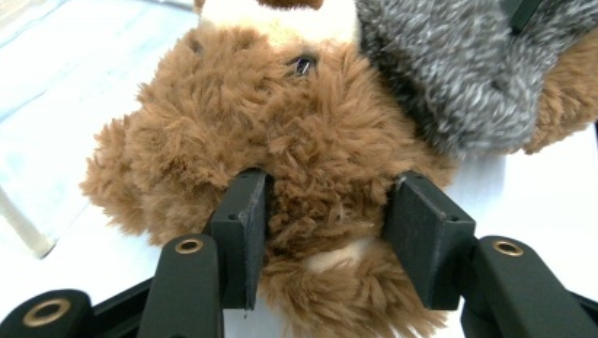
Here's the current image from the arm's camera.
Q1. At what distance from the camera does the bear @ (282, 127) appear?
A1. 9.4 centimetres

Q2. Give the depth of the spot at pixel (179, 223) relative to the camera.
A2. 10.5 centimetres

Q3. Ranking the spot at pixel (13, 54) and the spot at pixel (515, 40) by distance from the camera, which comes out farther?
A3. The spot at pixel (13, 54)

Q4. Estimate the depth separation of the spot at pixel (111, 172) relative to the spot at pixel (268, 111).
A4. 2.5 centimetres

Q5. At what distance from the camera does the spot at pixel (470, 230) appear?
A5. 7.1 centimetres

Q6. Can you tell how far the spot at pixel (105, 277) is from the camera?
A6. 17.3 centimetres

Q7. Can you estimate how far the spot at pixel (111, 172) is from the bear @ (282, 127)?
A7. 7.3 centimetres

